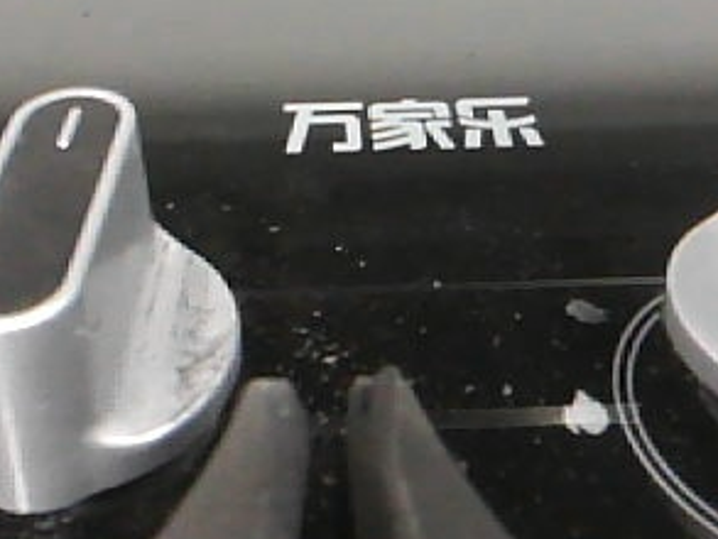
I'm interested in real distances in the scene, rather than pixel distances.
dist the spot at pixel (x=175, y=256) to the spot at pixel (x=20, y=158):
0.028 metres.
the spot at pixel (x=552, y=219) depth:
0.208 metres.
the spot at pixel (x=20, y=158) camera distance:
0.151 metres.
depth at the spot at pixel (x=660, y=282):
0.196 metres.
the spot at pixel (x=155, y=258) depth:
0.166 metres.
